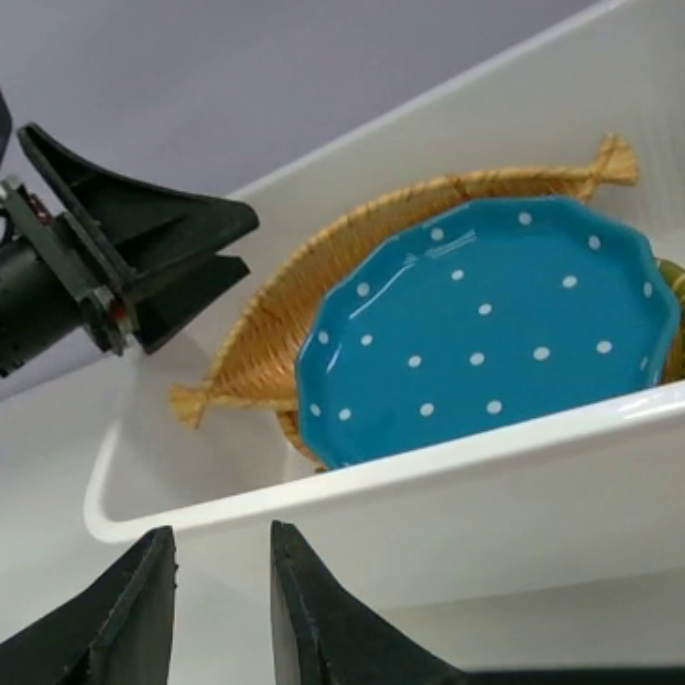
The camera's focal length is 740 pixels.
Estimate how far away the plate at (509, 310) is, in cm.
38.0
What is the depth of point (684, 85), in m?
0.386
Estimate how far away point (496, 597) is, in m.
0.407
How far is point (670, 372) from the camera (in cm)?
34.4
